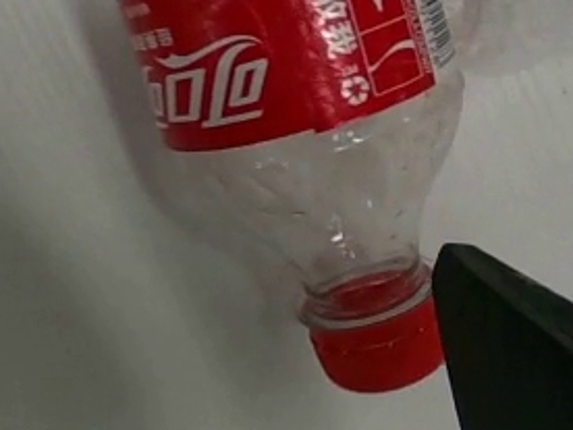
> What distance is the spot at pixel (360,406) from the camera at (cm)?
22.2
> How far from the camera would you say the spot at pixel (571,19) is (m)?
0.203
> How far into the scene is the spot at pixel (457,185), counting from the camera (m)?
0.210
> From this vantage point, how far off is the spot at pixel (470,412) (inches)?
5.3
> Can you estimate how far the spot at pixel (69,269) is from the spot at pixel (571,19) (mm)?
139
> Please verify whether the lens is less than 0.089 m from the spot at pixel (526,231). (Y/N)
N
